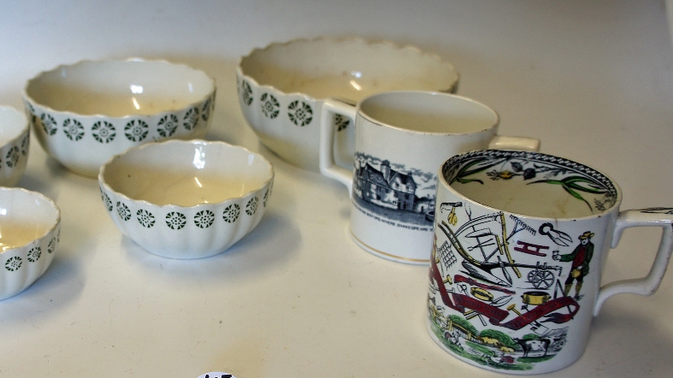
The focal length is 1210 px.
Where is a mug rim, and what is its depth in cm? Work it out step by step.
Position in the image: (537, 157)
Edge pixels: (439, 169), (621, 193)
Size in pixels = sqrt((621 - 439)^2 + (193 - 169)^2) = 184 px
Actual size ≈ 10.0 cm
Depth = focal length * actual size / size in pixels = 1210 * 10.0 / 184 = 65.8 cm
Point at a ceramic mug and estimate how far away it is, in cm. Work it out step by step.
Position in the image: (405, 162)
Edge pixels: (351, 233), (457, 96)
Size in pixels = sqrt((457 - 351)^2 + (233 - 96)^2) = 173 px
Actual size ≈ 10.5 cm
Depth = focal length * actual size / size in pixels = 1210 * 10.5 / 173 = 73.4 cm
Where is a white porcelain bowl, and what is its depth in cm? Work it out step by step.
Position in the image: (319, 79)
Edge pixels: (242, 109), (452, 65)
Size in pixels = sqrt((452 - 242)^2 + (109 - 65)^2) = 215 px
Actual size ≈ 16.6 cm
Depth = focal length * actual size / size in pixels = 1210 * 16.6 / 215 = 93.4 cm
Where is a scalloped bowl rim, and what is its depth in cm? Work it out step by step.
Position in the image: (338, 41)
Edge pixels: (237, 63), (452, 63)
Size in pixels = 452 - 237 = 215 px
Actual size ≈ 17.1 cm
Depth = focal length * actual size / size in pixels = 1210 * 17.1 / 215 = 96.2 cm
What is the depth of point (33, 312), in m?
0.691
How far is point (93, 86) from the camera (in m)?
0.935
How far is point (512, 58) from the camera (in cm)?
106.0
